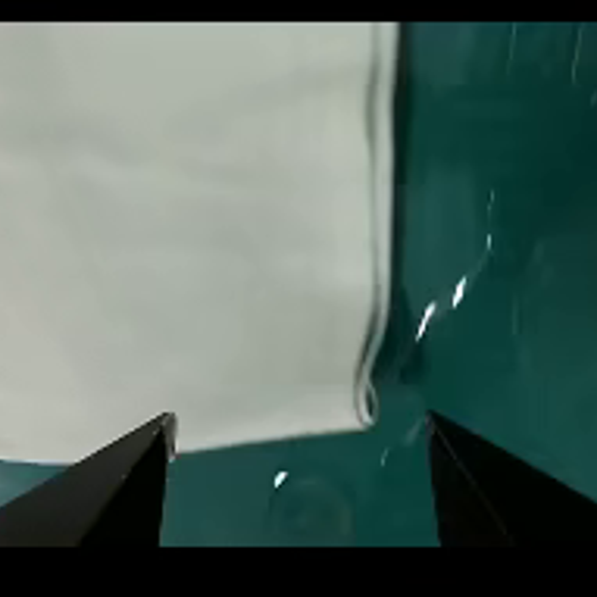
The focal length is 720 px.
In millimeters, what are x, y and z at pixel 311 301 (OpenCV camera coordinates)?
(4, 1, 262)

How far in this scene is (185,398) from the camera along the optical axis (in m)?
0.294

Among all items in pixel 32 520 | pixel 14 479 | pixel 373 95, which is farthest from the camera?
pixel 14 479

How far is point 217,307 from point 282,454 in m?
0.073

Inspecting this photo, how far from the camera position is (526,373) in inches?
10.25

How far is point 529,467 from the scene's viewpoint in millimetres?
135

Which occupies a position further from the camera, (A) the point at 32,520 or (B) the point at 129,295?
(B) the point at 129,295

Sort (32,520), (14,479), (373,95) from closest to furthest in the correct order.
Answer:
(32,520) → (373,95) → (14,479)

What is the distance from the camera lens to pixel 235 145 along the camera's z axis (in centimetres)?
24.1

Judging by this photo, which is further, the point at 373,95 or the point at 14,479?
the point at 14,479

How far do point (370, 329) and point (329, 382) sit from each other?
2.9cm

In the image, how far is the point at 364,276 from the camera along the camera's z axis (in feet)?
0.833

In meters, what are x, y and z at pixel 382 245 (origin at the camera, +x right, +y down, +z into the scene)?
(0.029, -0.018, 0.247)

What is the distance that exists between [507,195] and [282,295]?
0.277ft

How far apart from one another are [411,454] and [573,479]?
0.061 metres

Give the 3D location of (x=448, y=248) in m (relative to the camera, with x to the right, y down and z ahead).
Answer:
(0.050, -0.017, 0.244)

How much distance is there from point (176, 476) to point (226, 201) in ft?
0.448

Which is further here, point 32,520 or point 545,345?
point 545,345

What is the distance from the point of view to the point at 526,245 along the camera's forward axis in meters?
0.239

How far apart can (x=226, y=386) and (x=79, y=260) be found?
7.6 cm

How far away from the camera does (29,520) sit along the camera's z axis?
0.111 m

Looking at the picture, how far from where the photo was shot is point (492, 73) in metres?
0.217

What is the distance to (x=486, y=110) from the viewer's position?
0.728 feet
